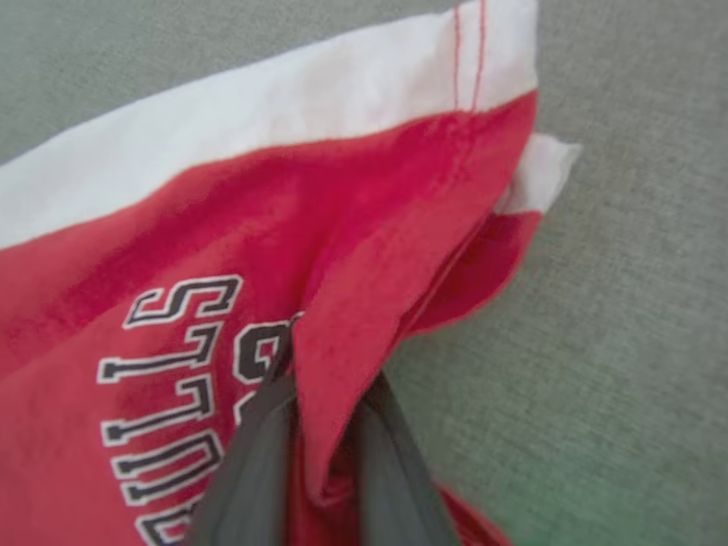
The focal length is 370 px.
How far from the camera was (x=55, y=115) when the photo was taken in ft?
0.466

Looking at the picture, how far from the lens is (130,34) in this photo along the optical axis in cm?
14.2

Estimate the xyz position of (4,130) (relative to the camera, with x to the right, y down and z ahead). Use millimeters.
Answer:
(-161, -65, 152)

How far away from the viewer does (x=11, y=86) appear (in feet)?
0.525

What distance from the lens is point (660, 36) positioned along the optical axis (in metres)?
0.099

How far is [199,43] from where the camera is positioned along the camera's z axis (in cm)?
12.9

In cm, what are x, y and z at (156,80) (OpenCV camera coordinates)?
(-7.4, -6.9, 13.0)

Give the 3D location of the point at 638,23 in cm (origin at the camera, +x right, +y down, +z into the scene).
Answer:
(6.9, -6.2, 10.1)

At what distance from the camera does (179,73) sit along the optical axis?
12.7 centimetres

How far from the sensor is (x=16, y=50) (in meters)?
0.168

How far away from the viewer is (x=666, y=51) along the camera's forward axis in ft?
0.324

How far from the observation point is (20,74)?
0.160 meters
